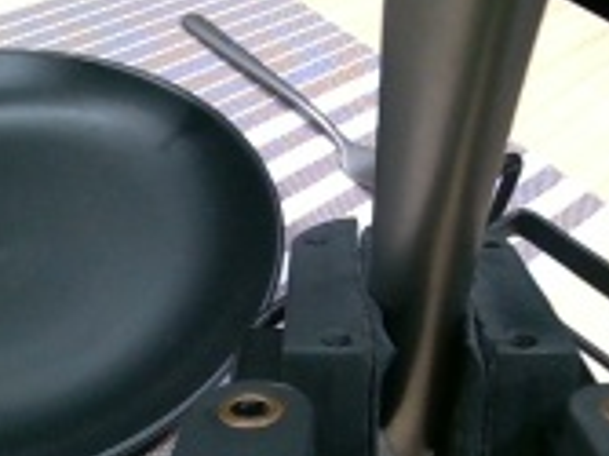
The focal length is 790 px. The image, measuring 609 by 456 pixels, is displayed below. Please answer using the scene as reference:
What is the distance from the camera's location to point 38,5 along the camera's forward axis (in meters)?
0.428

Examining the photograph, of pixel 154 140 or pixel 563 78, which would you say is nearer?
pixel 154 140

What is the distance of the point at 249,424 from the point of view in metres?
0.069

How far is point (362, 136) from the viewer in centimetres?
37.2

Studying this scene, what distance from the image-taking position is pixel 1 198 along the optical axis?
12.28 inches

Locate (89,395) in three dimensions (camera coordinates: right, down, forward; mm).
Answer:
(-69, 54, 254)

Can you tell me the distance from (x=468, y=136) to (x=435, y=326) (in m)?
0.025

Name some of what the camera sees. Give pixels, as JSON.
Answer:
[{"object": "upright knife", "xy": [454, 89]}]

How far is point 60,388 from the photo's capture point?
256 millimetres

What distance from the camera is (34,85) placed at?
1.121ft

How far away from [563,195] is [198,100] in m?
0.167

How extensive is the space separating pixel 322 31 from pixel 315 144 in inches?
3.84

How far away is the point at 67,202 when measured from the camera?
31.4cm

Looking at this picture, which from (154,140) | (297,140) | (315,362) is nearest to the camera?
(315,362)

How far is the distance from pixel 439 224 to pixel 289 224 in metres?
0.254

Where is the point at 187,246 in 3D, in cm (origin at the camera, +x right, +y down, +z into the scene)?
(-4.4, 0.7, 30.1)

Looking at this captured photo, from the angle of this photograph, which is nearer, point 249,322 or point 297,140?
point 249,322

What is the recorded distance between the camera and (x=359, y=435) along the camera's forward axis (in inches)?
3.03
